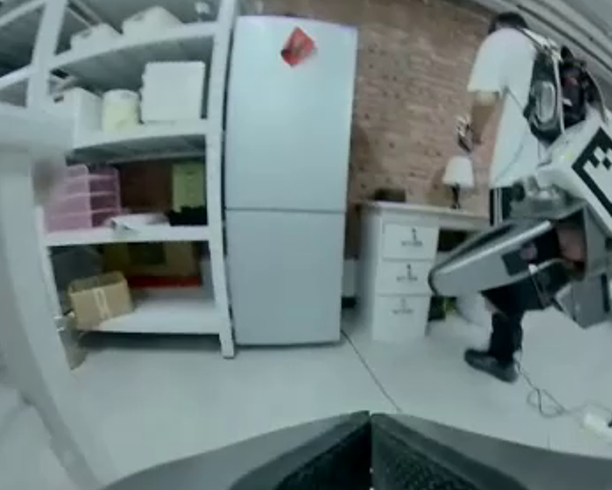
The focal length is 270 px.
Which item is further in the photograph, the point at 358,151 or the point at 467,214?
the point at 358,151

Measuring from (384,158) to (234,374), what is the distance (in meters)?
1.59

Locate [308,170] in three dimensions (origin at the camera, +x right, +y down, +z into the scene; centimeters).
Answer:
(0.6, -31.9, 115.4)

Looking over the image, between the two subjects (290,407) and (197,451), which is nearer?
(197,451)

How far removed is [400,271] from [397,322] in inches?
11.69

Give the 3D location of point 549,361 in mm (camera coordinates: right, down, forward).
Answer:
(1289, 610, 971)

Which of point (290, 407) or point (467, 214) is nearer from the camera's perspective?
point (290, 407)

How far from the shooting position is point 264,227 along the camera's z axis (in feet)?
3.90

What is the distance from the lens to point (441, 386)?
3.101 feet

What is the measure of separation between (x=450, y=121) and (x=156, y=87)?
1822 mm

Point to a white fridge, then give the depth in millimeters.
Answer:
[290,176], 1155 millimeters

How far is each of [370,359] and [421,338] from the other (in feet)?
1.29

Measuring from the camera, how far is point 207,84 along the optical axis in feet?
3.67

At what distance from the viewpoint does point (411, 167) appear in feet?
5.82

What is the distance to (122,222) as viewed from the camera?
1.11 m

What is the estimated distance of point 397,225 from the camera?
1.26m

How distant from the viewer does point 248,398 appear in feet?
3.15

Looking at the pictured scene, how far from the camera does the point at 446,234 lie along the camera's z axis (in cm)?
172.0
